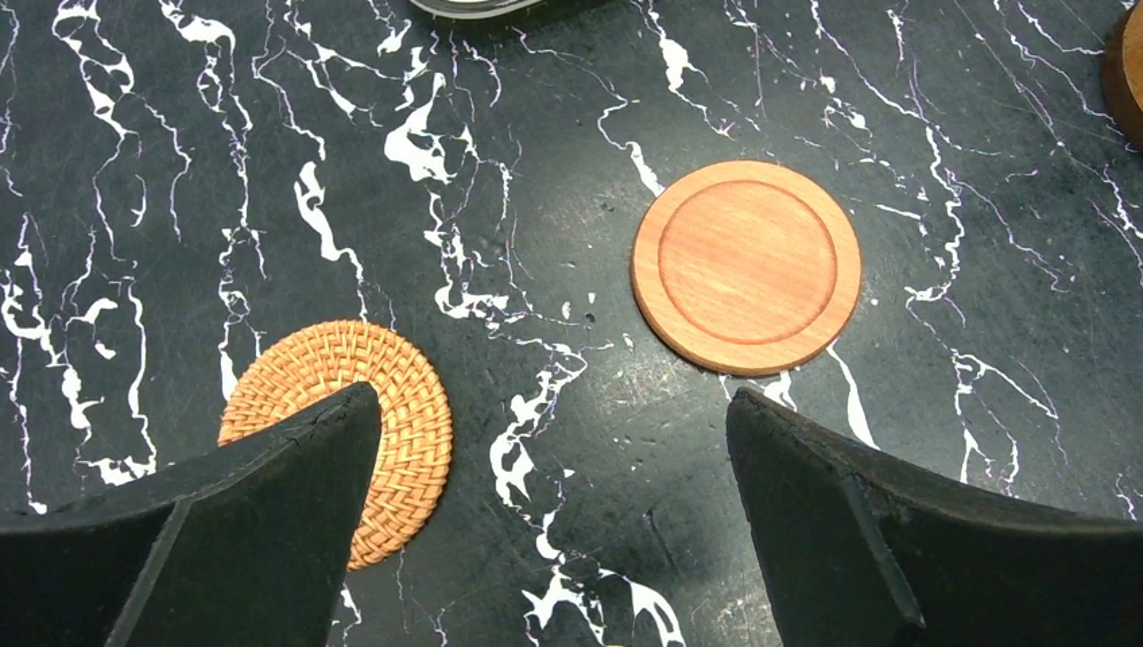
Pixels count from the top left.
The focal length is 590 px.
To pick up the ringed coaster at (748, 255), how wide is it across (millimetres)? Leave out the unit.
89
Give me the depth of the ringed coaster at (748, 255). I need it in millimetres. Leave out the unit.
232
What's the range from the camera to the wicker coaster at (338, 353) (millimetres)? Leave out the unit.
238
